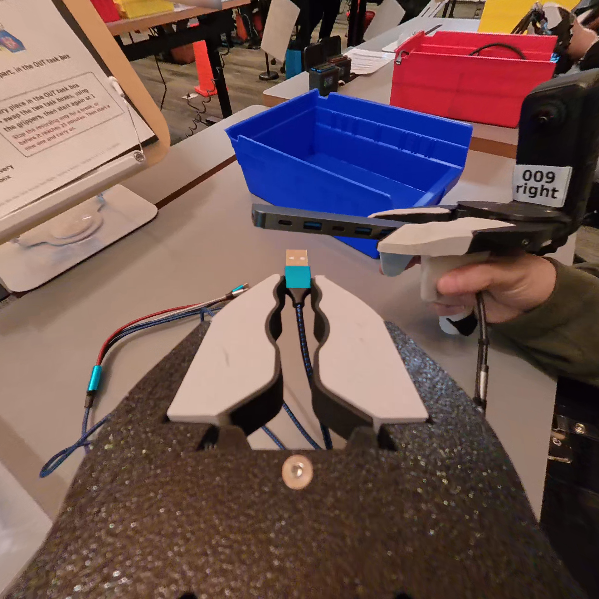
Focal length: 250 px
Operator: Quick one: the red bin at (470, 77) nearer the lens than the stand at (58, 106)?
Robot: no
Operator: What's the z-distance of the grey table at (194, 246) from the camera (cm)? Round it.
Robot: 38
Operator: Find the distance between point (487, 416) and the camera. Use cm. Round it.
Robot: 23
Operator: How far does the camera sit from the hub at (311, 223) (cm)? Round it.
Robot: 16
